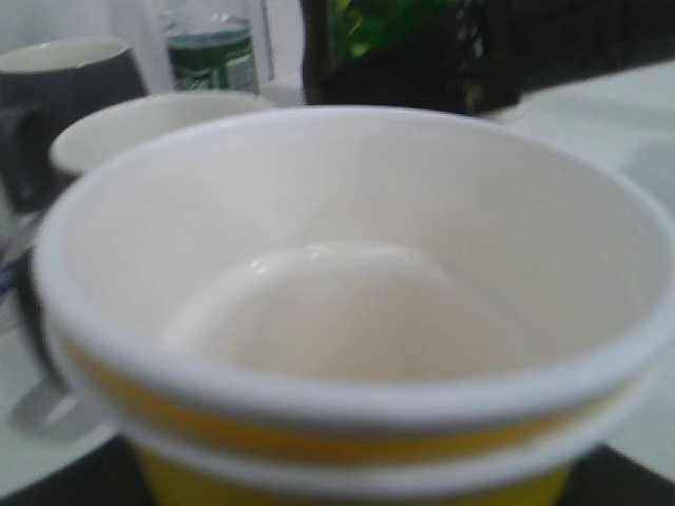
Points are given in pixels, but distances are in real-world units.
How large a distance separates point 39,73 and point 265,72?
26.3cm

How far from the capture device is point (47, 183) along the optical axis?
285 mm

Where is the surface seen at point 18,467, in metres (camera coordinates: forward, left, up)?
(0.170, 0.104, -0.075)

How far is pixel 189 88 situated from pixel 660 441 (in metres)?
0.317

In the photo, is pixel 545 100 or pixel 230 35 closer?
pixel 230 35

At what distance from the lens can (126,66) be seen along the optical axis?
31.2cm

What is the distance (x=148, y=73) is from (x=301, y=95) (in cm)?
14.1

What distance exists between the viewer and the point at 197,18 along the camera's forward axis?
337 millimetres

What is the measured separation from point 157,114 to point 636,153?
11.64 inches

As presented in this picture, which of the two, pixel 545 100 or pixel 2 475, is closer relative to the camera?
pixel 2 475

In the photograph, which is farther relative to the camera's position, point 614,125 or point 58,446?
point 614,125

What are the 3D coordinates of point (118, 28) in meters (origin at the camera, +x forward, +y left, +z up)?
(0.456, 0.190, 0.180)

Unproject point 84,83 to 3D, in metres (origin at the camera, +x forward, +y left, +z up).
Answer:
(0.289, 0.139, 0.084)

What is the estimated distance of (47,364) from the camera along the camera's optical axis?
0.158m

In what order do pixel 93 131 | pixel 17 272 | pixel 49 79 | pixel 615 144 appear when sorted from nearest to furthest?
1. pixel 17 272
2. pixel 93 131
3. pixel 49 79
4. pixel 615 144

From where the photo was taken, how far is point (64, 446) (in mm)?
176

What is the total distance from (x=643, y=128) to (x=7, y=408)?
1.331 feet

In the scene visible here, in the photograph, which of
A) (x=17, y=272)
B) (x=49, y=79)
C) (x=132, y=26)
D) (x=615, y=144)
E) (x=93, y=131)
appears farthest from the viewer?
(x=132, y=26)

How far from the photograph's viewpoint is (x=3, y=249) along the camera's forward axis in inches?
8.38

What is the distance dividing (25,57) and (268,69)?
0.244 meters

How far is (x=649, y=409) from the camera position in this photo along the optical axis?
6.84 inches

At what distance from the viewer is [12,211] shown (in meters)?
0.225

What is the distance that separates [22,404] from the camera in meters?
0.192
